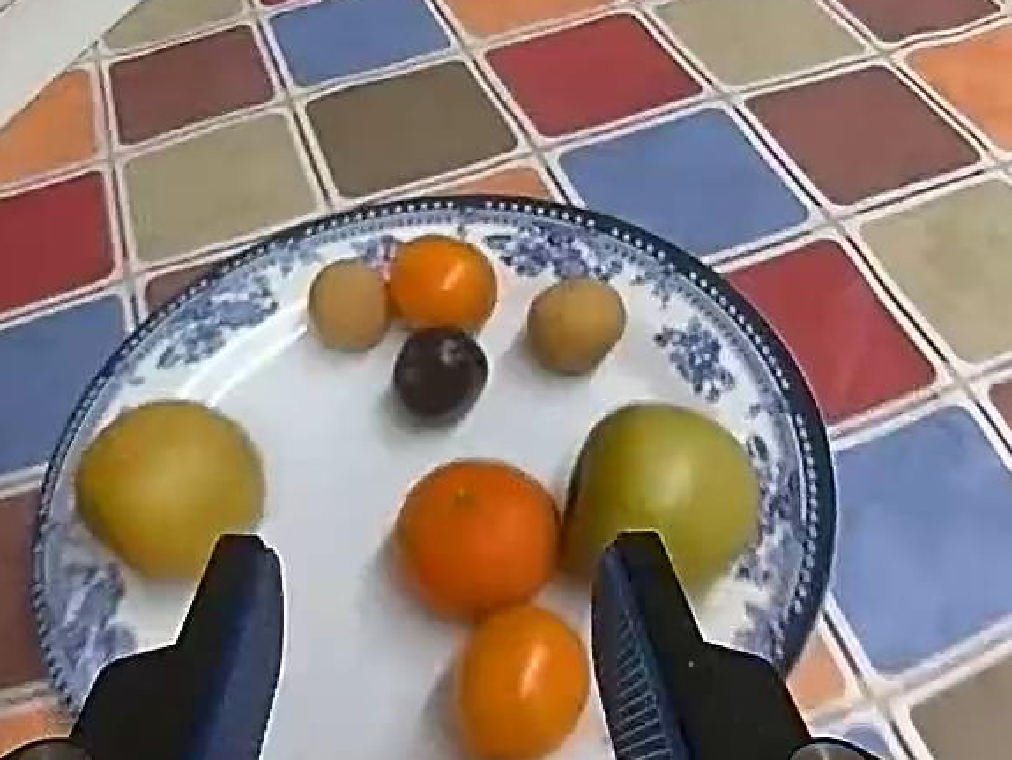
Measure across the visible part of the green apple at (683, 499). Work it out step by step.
Actual size: about 4.6 cm
Edge pixels: (571, 481), (761, 513)
Size in the image = sqrt((761 - 571)^2 + (513 - 481)^2) = 193 px
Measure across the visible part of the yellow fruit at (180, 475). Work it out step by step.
Actual size: about 4.8 cm
Edge pixels: (99, 542), (241, 426)
Size in the image = sqrt((241 - 99)^2 + (542 - 426)^2) = 183 px
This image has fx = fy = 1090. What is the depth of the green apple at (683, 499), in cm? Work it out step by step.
Distance from the camera = focal length * actual size / size in the image = 1090 * 4.6 / 193 = 26.0 cm
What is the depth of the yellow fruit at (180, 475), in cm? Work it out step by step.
Distance from the camera = focal length * actual size / size in the image = 1090 * 4.8 / 183 = 28.6 cm
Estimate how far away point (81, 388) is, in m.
0.346
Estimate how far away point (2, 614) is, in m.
0.289
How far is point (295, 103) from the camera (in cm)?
43.8
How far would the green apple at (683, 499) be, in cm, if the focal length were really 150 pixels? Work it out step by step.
Distance from the camera = focal length * actual size / size in the image = 150 * 4.6 / 193 = 3.6 cm
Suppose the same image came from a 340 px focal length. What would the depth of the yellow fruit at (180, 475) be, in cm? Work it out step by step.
Distance from the camera = focal length * actual size / size in the image = 340 * 4.8 / 183 = 8.9 cm
